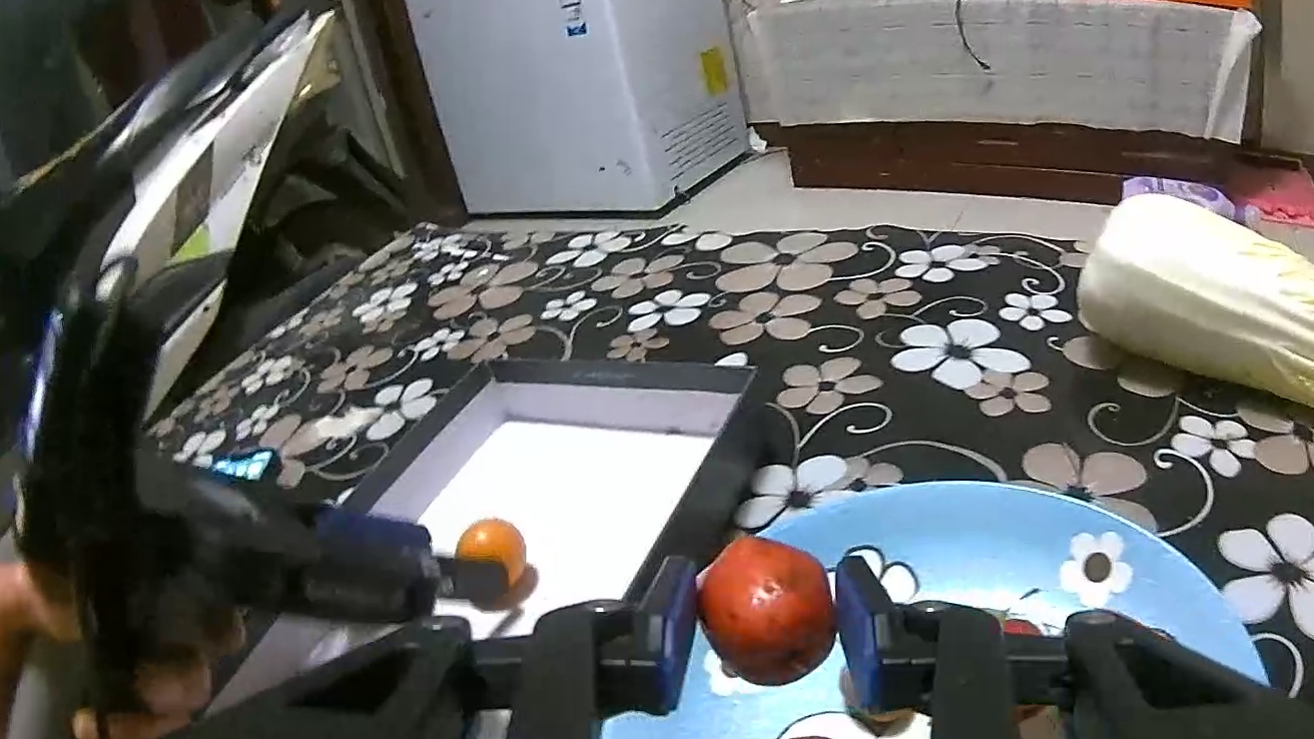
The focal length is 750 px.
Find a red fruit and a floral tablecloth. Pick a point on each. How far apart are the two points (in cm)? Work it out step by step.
Red fruit: at (767, 611), depth ≈ 13.1 cm
Floral tablecloth: at (910, 338), depth ≈ 42.7 cm
Difference across the image ≈ 11.2 cm
Depth difference = 42.7 - 13.1 = 29.6 cm
Total distance = √(difference across the image² + depth difference²) = √(11.2² + 29.6²) = 31.6 cm
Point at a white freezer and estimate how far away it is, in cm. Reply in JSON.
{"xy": [580, 68], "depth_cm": 178.7}
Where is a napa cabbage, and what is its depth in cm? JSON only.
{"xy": [1261, 313], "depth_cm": 29.8}
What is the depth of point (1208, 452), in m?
0.305
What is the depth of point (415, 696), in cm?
6.9
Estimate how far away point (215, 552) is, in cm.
16.4
